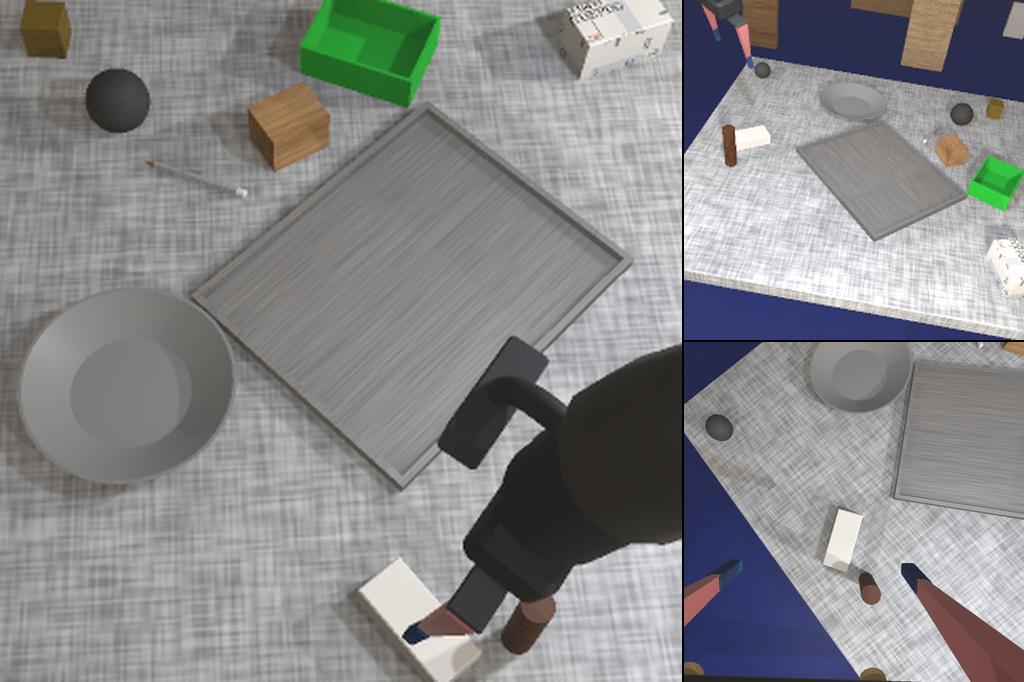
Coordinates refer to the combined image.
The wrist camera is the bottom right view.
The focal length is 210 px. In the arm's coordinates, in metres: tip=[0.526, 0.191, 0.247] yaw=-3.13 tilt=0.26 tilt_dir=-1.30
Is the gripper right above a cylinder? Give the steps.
Cylinder: at (869, 588)
Where the gripper would land: (838, 549)
Error right in the image ~ 0.041 m
Error up in the image ~ -0.041 m
Image right, in the arm's axes = (cos(yaw), sin(yaw)) = (cos(-3.13), sin(-3.13)) = (-1.000, -0.012)
Image up, in the arm's axes = (-sin(yaw), cos(yaw)) = (0.012, -1.000)
Move = error right * image right + error up * image up = 0.041 * (-1.000, -0.012) + (-0.041) * (0.012, -1.000) = (-0.041, 0.041) m
New position = tip + move = (0.526, 0.191) + (-0.041, 0.041) = (0.485, 0.232) m
Distance to move = sqrt((-0.041)**2 + 0.041**2) = 0.058 m
Lined up (within 0.02 m)? 0.058 >= 0.02, so no
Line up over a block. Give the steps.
Block: at (842, 539)
Where the gripper would land: (838, 549)
Error right in the image ~ 0.005 m
Error up in the image ~ 0.015 m
Image right, in the arm's axes = (cos(yaw), sin(yaw)) = (cos(-3.13), sin(-3.13)) = (-1.000, -0.012)
Image up, in the arm's axes = (-sin(yaw), cos(yaw)) = (0.012, -1.000)
Move = error right * image right + error up * image up = 0.005 * (-1.000, -0.012) + 0.015 * (0.012, -1.000) = (-0.005, -0.015) m
New position = tip + move = (0.526, 0.191) + (-0.005, -0.015) = (0.521, 0.176) m
Distance to move = sqrt((-0.005)**2 + (-0.015)**2) = 0.016 m
Lined up before moving (within 0.02 m)? 0.016 < 0.02, so yes
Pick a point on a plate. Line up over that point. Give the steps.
Plate: at (860, 374)
Where the gripper would land: (838, 549)
Error right in the image ~ 0.031 m
Error up in the image ~ 0.306 m
Image right, in the arm's axes = (cos(yaw), sin(yaw)) = (cos(-3.13), sin(-3.13)) = (-1.000, -0.012)
Image up, in the arm's axes = (-sin(yaw), cos(yaw)) = (0.012, -1.000)
Move = error right * image right + error up * image up = 0.031 * (-1.000, -0.012) + 0.306 * (0.012, -1.000) = (-0.027, -0.306) m
New position = tip + move = (0.526, 0.191) + (-0.027, -0.306) = (0.499, -0.115) m
Distance to move = sqrt((-0.027)**2 + (-0.306)**2) = 0.307 m
Lined up before moving (within 0.02 m)? 0.307 >= 0.02, so no
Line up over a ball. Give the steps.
Ball: at (719, 428)
Where the gripper would land: (838, 549)
Error right in the image ~ -0.202 m
Error up in the image ~ 0.194 m
Image right, in the arm's axes = (cos(yaw), sin(yaw)) = (cos(-3.13), sin(-3.13)) = (-1.000, -0.012)
Image up, in the arm's axes = (-sin(yaw), cos(yaw)) = (0.012, -1.000)
Move = error right * image right + error up * image up = -0.202 * (-1.000, -0.012) + 0.194 * (0.012, -1.000) = (0.204, -0.192) m
New position = tip + move = (0.526, 0.191) + (0.204, -0.192) = (0.730, -0.001) m
Distance to move = sqrt(0.204**2 + (-0.192)**2) = 0.280 m
Lined up before moving (within 0.02 m)? 0.280 >= 0.02, so no
